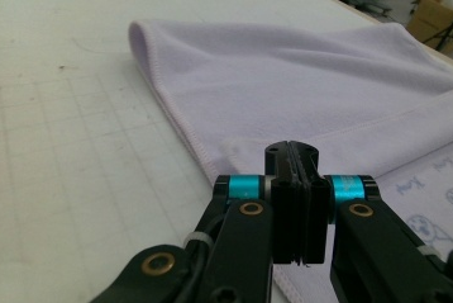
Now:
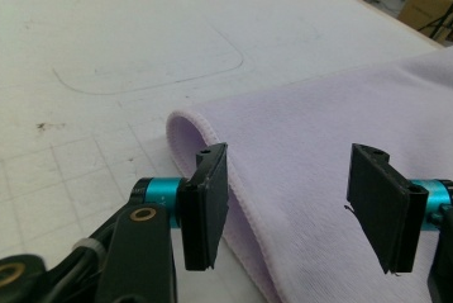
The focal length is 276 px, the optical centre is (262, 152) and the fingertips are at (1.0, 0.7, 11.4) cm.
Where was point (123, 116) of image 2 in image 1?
[118, 65]
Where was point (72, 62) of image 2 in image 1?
[86, 34]
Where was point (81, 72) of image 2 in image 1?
[92, 40]
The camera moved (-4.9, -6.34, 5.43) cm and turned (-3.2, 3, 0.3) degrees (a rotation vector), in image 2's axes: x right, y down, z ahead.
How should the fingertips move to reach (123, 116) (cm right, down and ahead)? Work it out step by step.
Same point in image 1: (118, 65)
Lens distortion: small
With the camera's turn undone = (118, 65) rotated by (3.2, -3, -0.3) degrees = (95, 46)
Parallax in y = 46 - 116 = -70 px
Pixels from centre = 46 - 152 = -106 px
Depth = (focal length * move down - pixels from centre * move ahead) / parallax = (276 * (-6.34) - (-106) * 5.43) / (-70) = (-1749.84 - (-575.58)) / (-70) = -1174.26 / (-70) = 16.8 cm
Right of the camera = (x - centre x) * depth / focal length = (123 - 262) * 16.8 / 276 = -8.5 cm
Down from the camera = (y - centre y) * depth / focal length = (116 - 152) * 16.8 / 276 = -2.2 cm
Offset = (right, down, depth) - fingertips = (-8.5, -2.2, 16.8) - (1.0, 0.7, 11.4) = (-9.5, -2.9, 5.4) cm
Between the fingers? no
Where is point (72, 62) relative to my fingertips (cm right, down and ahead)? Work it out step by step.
Same point in image 1: (86, 34)
Lens distortion: small
With the camera's turn undone = (86, 34) rotated by (3.2, -3, -0.3) degrees = (59, 12)
Parallax in y = 12 - 62 = -50 px
Pixels from centre = 12 - 152 = -140 px
Depth = (focal length * move down - pixels from centre * move ahead) / parallax = (276 * (-6.34) - (-140) * 5.43) / (-50) = (-1749.84 - (-760.2)) / (-50) = -989.64 / (-50) = 19.8 cm
Right of the camera: about -13.8 cm
Down from the camera: about -6.5 cm
Offset = (right, down, depth) - fingertips = (-13.8, -6.5, 19.8) - (1.0, 0.7, 11.4) = (-14.8, -7.2, 8.4) cm
Between the fingers? no
